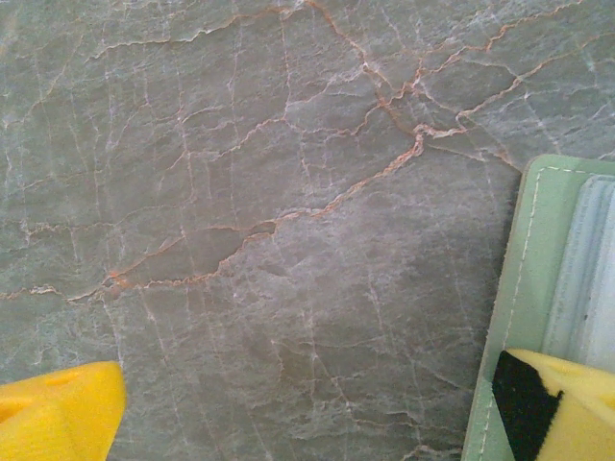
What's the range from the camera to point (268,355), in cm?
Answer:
Roughly 12 centimeters.
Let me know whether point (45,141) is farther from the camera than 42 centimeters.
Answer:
no
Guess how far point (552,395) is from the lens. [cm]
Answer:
The depth is 7 centimeters.
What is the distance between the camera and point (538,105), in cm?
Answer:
The depth is 10 centimeters.
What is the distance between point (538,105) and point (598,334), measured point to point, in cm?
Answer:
I get 6 centimeters.
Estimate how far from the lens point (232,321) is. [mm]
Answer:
129 millimeters from the camera.
